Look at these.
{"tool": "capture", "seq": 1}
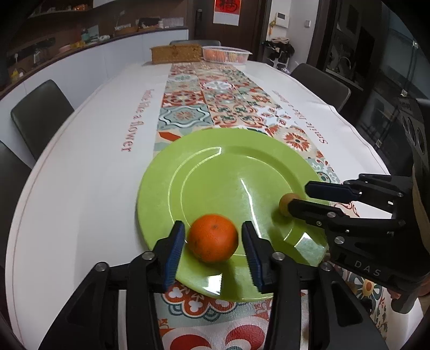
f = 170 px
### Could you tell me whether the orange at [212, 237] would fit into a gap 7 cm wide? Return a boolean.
true

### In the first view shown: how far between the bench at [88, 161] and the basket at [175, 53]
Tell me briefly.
Just about 73.4 cm.

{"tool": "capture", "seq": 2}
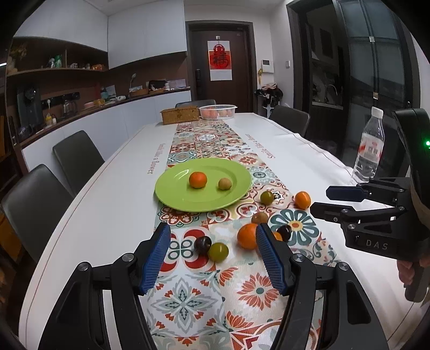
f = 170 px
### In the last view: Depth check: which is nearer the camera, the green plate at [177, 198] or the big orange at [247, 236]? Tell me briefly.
It looks like the big orange is nearer.

